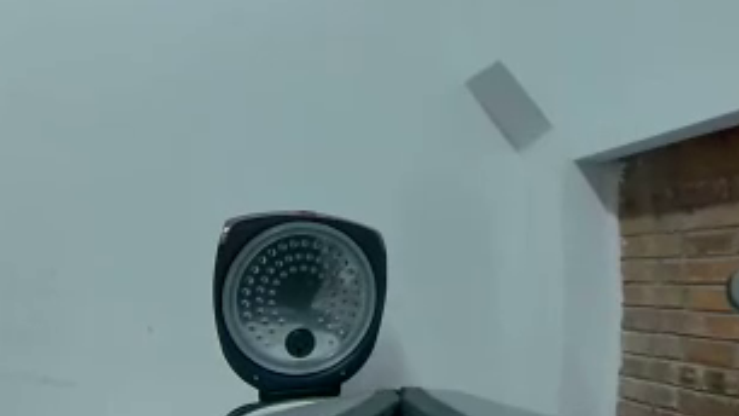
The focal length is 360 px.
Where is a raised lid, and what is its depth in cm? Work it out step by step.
Pixel: (300, 301)
Endpoints: (213, 308), (382, 308)
Span in pixels = 382 - 213 = 169 px
Actual span ≈ 25.4 cm
Distance = focal length × actual span / span in pixels = 360 × 25.4 / 169 = 54.1 cm
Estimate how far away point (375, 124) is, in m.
0.803
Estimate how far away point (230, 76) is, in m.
0.679
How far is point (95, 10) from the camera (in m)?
0.563
